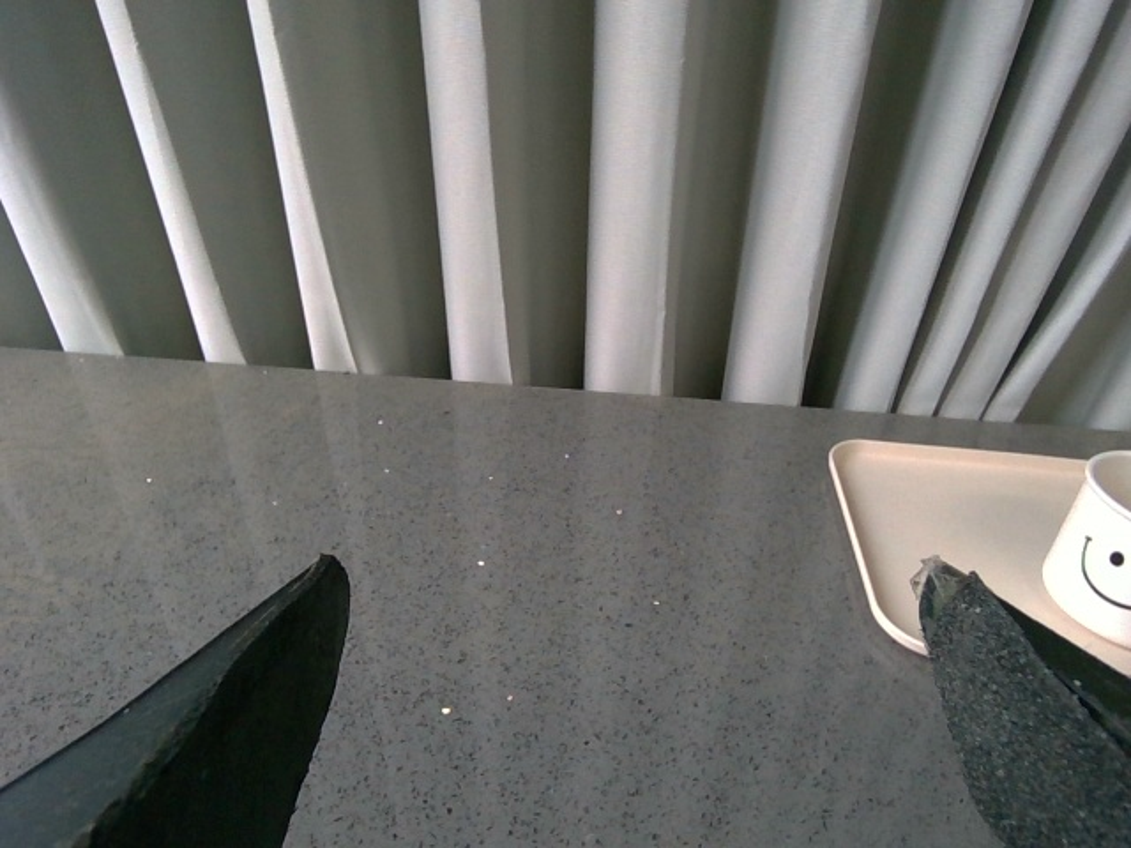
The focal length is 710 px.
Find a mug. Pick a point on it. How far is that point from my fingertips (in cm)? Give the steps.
Where the fingertips would meet: at (625, 583), depth ≈ 10.2 cm
Mug: at (1085, 569), depth ≈ 41.0 cm
Forward = object depth − fingertip depth = 41.0 − 10.2 = 30.8 cm
Right of the fingertips ≈ 29.7 cm
Down from the fingertips ≈ 5.8 cm
Distance = √(forward² + right² + down²) = √(30.8² + 29.7² + 5.8²) = 43.2 cm
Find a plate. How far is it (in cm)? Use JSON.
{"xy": [986, 511], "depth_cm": 51.6}
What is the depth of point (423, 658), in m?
0.394
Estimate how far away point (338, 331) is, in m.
0.666
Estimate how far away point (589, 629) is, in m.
0.413
